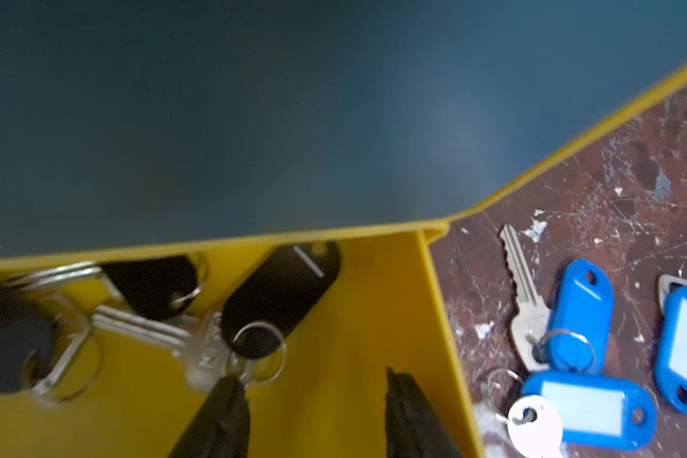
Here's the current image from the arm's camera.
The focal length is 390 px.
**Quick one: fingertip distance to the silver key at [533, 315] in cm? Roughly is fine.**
~10 centimetres

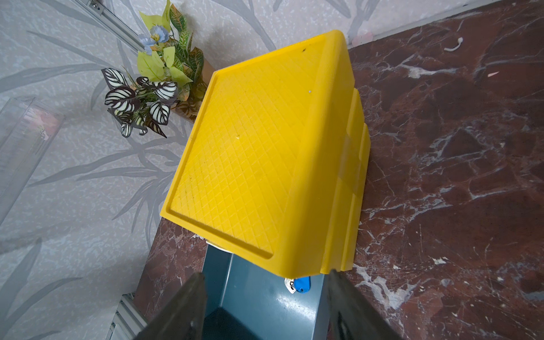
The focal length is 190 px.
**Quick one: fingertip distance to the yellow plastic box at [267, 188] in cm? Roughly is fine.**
~8 centimetres

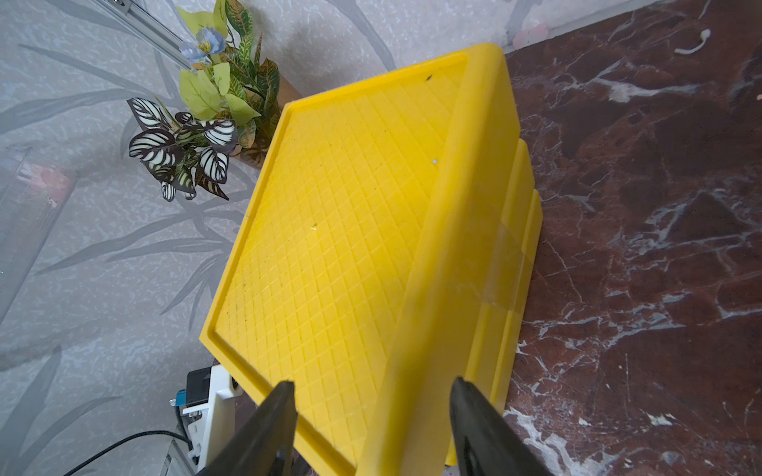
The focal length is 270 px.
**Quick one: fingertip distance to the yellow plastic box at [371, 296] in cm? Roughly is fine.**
~4 centimetres

